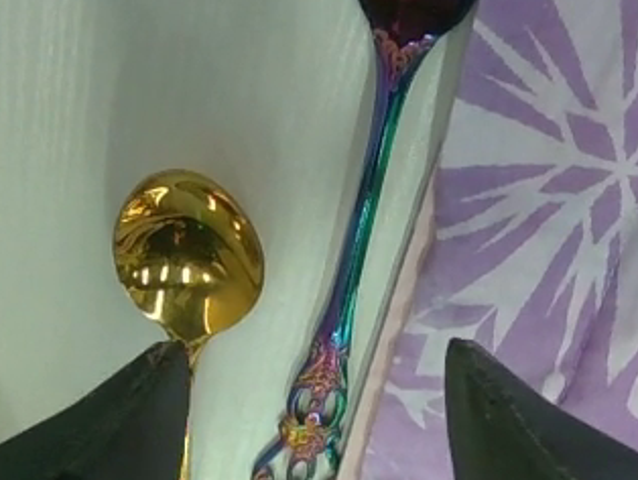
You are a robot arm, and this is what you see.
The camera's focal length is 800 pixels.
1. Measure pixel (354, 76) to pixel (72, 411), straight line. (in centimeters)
9.5 centimeters
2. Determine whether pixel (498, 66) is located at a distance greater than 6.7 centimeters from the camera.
yes
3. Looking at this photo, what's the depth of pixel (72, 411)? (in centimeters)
10.7 centimeters
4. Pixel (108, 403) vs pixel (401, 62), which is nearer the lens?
pixel (108, 403)
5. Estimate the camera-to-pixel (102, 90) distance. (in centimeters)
17.3 centimeters
